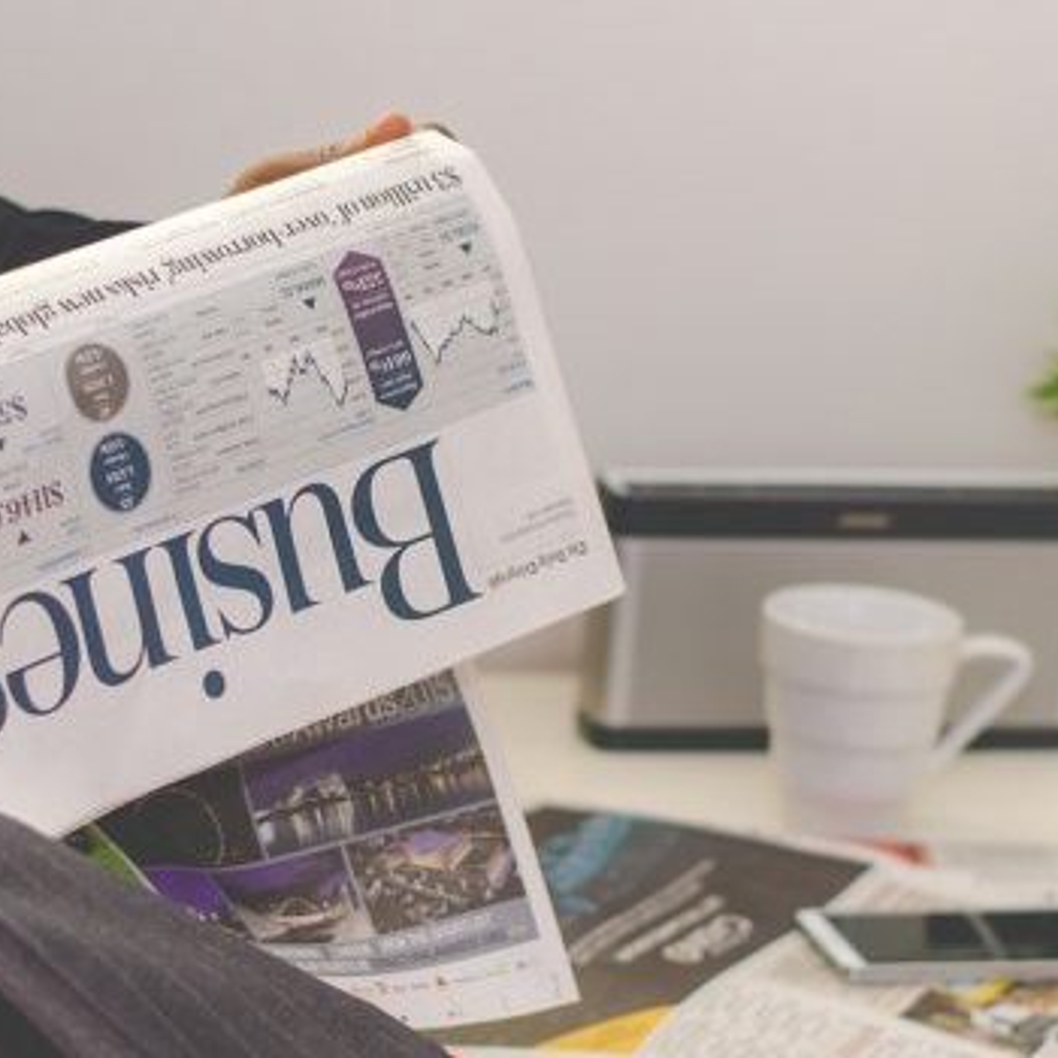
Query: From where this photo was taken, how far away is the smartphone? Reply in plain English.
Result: That's 1.57 m.
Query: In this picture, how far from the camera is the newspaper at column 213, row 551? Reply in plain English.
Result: About 1.39 m from the camera.
